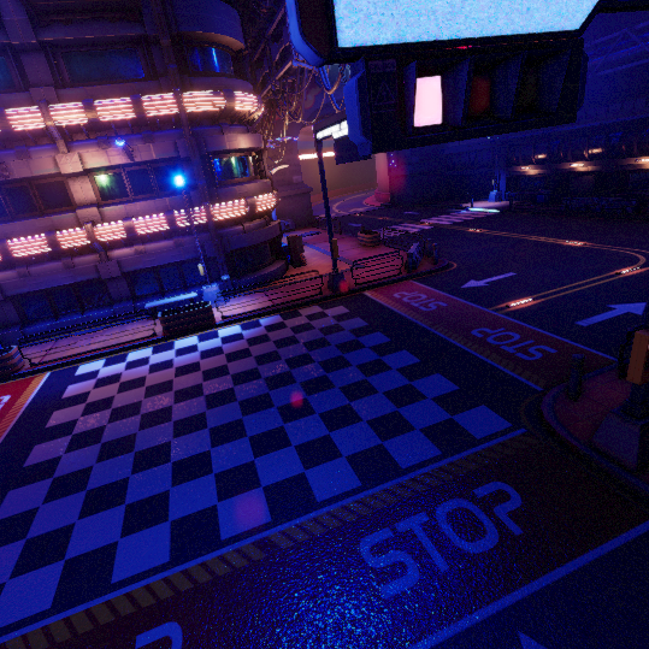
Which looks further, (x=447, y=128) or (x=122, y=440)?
(x=122, y=440)

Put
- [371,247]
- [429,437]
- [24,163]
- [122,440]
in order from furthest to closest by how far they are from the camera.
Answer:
1. [371,247]
2. [24,163]
3. [122,440]
4. [429,437]

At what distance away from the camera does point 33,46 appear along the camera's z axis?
15526 mm

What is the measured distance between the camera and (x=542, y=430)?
8.12m

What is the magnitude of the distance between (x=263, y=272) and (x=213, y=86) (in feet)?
29.6

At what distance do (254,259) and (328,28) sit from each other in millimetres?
19209

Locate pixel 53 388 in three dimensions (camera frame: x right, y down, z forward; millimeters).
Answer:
(-9681, 2301, 13678)

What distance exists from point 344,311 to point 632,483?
1156 centimetres

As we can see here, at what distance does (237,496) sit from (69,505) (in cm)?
375

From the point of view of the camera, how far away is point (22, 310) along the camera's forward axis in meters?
18.5

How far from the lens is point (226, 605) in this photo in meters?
5.65

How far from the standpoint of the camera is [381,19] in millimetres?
3373

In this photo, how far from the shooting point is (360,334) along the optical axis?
14146 millimetres

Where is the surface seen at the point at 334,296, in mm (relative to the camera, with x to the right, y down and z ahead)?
(450, -1292, 18467)

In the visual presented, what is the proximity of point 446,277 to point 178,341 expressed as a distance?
12751 millimetres

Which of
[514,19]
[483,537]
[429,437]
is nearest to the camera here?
[514,19]

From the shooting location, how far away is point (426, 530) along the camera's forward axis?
20.8ft

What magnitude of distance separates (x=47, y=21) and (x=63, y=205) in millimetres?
6922

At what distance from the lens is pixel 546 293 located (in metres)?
15.2

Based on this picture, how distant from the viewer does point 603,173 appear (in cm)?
2949

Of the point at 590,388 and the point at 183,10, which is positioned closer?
the point at 590,388

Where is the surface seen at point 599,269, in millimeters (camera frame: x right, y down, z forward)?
(11925, -2378, 16849)
